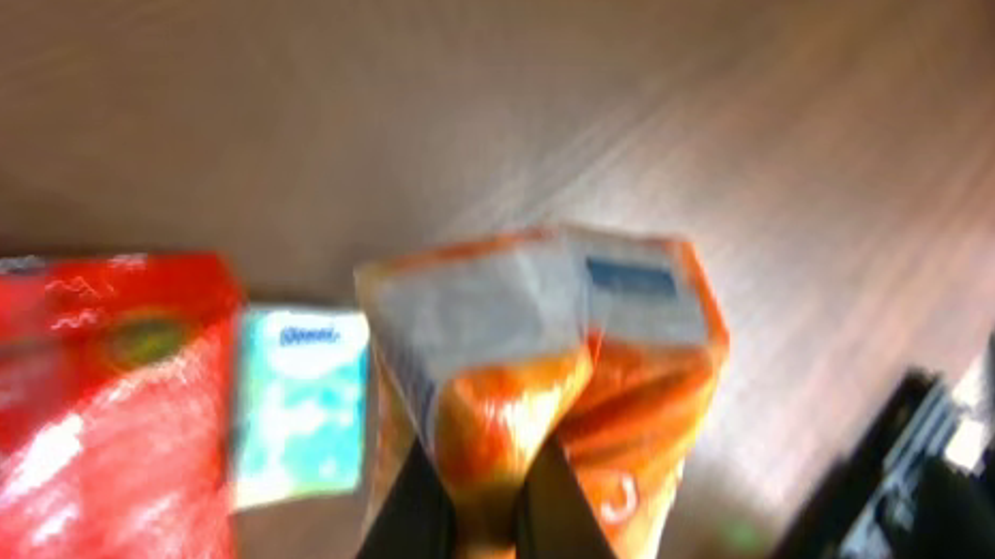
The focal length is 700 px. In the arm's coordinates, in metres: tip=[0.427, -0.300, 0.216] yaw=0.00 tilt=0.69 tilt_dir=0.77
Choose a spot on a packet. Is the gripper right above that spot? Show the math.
Packet: pixel (31, 369)
Going straight down, the gripper lands at: (220, 304)
Error right in the image ≈ -0.064 m
Error up in the image ≈ -0.018 m
Image right, in the arm's axes = (cos(yaw), sin(yaw)) = (cos(0.00), sin(0.00)) = (1.000, 0.000)
Image up, in the arm's axes = (-sin(yaw), cos(yaw)) = (0.000, 1.000)
Move = error right × image right + error up × image up = -0.064 × (1.000, 0.000) + (-0.018) × (0.000, 1.000) = (-0.064, -0.018) m
New position = tip + move = (0.427, -0.300) + (-0.064, -0.018) = (0.363, -0.318) m
Length of the move = √((-0.064)² + (-0.018)²) = 0.066 m
Lined up (within 0.02 m)? 0.066 ≥ 0.02, so no
